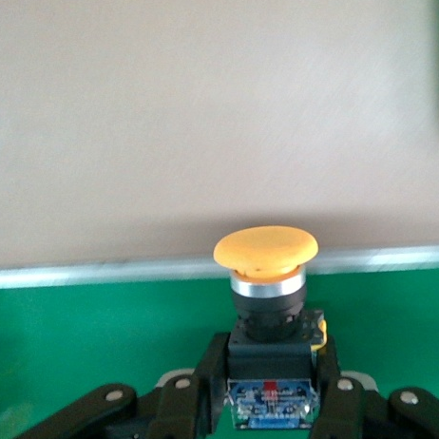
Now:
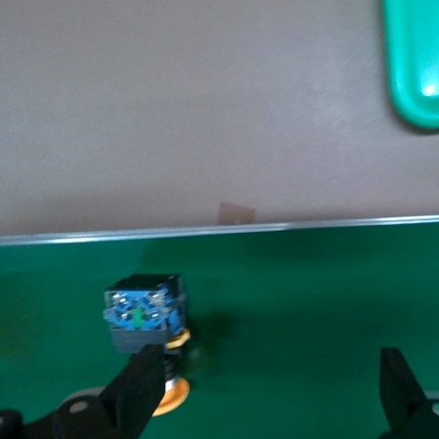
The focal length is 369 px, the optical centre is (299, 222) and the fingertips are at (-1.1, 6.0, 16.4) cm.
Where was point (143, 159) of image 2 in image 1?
[153, 175]
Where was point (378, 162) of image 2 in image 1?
[430, 182]
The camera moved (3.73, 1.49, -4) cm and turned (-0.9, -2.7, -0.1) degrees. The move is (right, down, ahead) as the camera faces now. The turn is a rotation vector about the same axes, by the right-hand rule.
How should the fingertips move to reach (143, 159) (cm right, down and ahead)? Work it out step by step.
Match in image 1: (153, 175)
Lens distortion: small
Corrected for the turn = (153, 175) rotated by (0.9, 2.7, 0.1) degrees = (173, 170)
Disparity in x = 173 - 143 = 30 px
Pixels from centre = 173 - 299 = -126 px
Depth = (focal length × move right - pixels from centre × move ahead) / disparity = (369 × 3.73 - (-126) × (-4)) / 30 = (1376.37 - 504) / 30 = 872.37 / 30 = 29.1 cm
Right of the camera = (x - centre x) × depth / focal length = (143 - 299) × 29.1 / 369 = -12.3 cm
Down from the camera = (y - centre y) × depth / focal length = (159 - 222) × 29.1 / 369 = -5.0 cm
Offset = (right, down, depth) - fingertips = (-12.3, -5.0, 29.1) - (-1.1, 6.0, 16.4) = (-11.2, -11.0, 12.7) cm
If I closed now, would that point be between the fingertips? no
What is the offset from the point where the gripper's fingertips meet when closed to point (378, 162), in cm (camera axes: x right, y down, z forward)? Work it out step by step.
Match in image 1: (430, 182)
Lens distortion: small
Corrected for the turn = (430, 182) rotated by (0.9, 2.7, 0.1) degrees = (450, 176)
Disparity in x = 450 - 378 = 72 px
Pixels from centre = 450 - 299 = 151 px
Depth = (focal length × move right - pixels from centre × move ahead) / disparity = (369 × 3.73 - 151 × (-4)) / 72 = (1376.37 - (-604)) / 72 = 1980.37 / 72 = 27.5 cm
Right of the camera = (x - centre x) × depth / focal length = (378 - 299) × 27.5 / 369 = 5.9 cm
Down from the camera = (y - centre y) × depth / focal length = (162 - 222) × 27.5 / 369 = -4.5 cm
Offset = (right, down, depth) - fingertips = (5.9, -4.5, 27.5) - (-1.1, 6.0, 16.4) = (7.0, -10.5, 11.1) cm
If I closed now, would that point be between the fingertips? no
